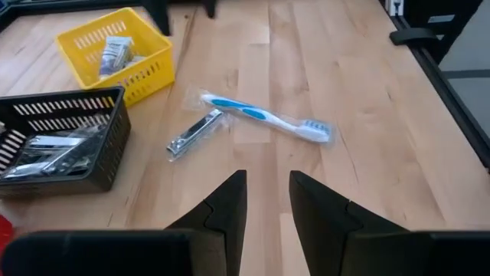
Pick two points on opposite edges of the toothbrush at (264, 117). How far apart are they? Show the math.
Real size ≈ 14.3 cm
Edge pixels: (212, 105), (330, 134)
Apparent size = √((330 − 212)² + (134 − 105)²) = 122 px
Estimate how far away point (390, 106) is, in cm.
28.5
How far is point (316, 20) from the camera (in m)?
0.409
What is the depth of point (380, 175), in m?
0.234
